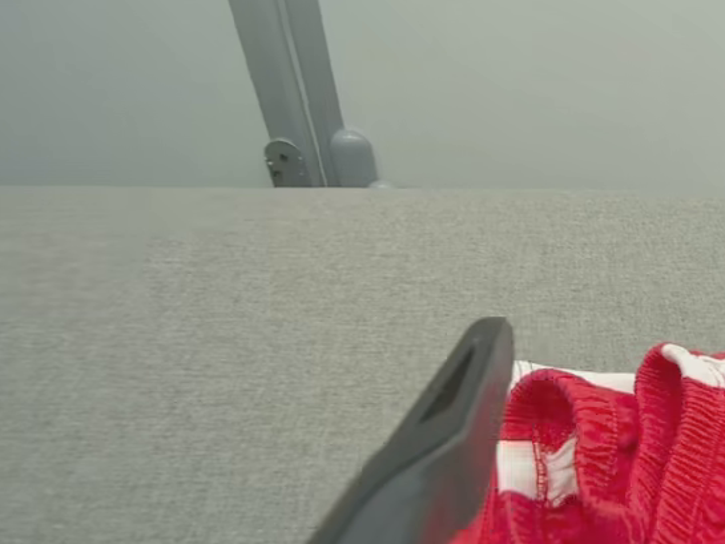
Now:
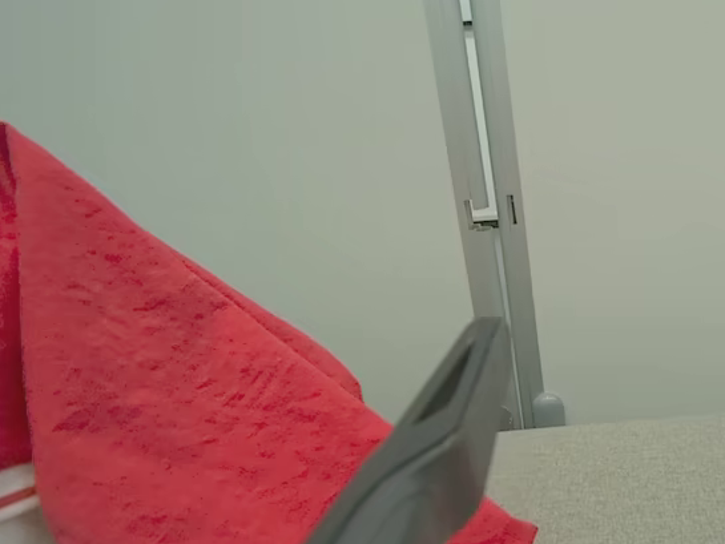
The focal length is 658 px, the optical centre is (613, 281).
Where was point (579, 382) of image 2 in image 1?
[389, 120]
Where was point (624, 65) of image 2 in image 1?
out of view
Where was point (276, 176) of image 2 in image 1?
out of view
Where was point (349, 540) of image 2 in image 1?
on the gripper
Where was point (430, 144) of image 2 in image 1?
out of view
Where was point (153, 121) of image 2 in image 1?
out of view
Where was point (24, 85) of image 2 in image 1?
out of view
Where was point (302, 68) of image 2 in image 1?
out of view
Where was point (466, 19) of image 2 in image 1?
out of view
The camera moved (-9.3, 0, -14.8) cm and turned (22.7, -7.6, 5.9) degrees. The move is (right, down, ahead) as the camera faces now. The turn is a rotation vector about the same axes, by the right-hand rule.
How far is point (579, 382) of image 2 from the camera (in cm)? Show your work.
In image 1: (389, 120)
Lens distortion: small
Without the rotation = (389, 120) rotated by (-22.7, 7.6, -5.9) degrees = (484, 404)
Disparity in x = 484 - 579 = -95 px
Pixels from centre = 484 - 613 = -129 px
Depth = (focal length * move right - pixels from centre * move ahead) / disparity = (658 * (-9.3) - (-129) * (-14.8)) / (-95) = (-6119.4 - 1909.2) / (-95) = -8028.6 / (-95) = 84.5 cm
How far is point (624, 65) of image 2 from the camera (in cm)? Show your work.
In image 1: out of view, so can't triangulate
Depth by eye ≈ 73.6 cm
